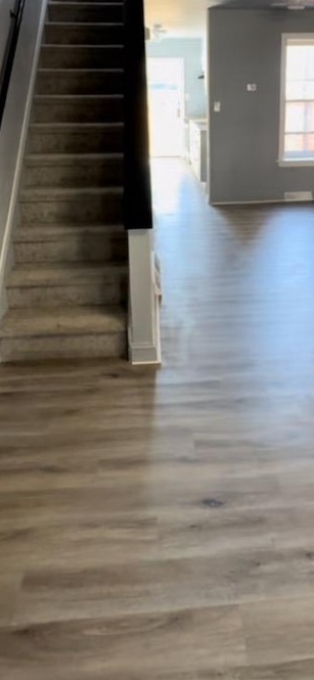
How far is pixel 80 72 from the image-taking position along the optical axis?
3.95 metres

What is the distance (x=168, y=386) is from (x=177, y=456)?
546 millimetres

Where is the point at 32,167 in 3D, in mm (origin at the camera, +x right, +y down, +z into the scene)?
(-841, -1178, 3545)

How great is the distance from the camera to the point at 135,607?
1.75 m

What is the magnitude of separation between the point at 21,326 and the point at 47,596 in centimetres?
157

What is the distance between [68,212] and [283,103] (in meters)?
3.83

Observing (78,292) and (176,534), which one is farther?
(78,292)

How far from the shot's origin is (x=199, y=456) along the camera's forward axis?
2.33m

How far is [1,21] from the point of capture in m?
2.94

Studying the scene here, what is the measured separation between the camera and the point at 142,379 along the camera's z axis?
9.50ft

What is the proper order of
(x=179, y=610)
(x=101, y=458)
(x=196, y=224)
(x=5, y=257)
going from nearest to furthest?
(x=179, y=610)
(x=101, y=458)
(x=5, y=257)
(x=196, y=224)

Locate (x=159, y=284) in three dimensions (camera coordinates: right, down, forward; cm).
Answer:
(2, -40, 362)

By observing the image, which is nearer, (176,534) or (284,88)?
(176,534)

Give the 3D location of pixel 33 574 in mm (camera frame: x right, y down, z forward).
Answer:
(-374, 693, 1889)

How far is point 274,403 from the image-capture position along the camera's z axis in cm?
263

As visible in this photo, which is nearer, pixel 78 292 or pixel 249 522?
pixel 249 522

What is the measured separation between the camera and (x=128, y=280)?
10.1ft

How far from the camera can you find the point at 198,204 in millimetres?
6497

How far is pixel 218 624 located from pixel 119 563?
1.21ft

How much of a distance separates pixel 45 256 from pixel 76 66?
1.81 meters

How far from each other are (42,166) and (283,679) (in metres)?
3.05

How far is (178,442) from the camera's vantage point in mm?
2423

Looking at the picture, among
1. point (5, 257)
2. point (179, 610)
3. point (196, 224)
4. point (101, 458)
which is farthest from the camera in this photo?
point (196, 224)
